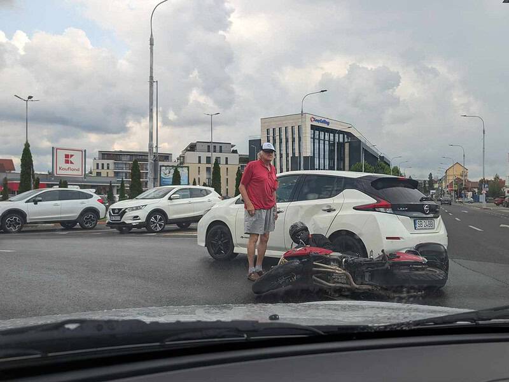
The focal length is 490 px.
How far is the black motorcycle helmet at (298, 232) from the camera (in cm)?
671.9
